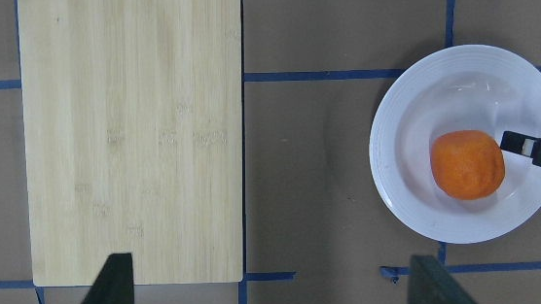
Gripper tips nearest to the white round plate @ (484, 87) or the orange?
The orange.

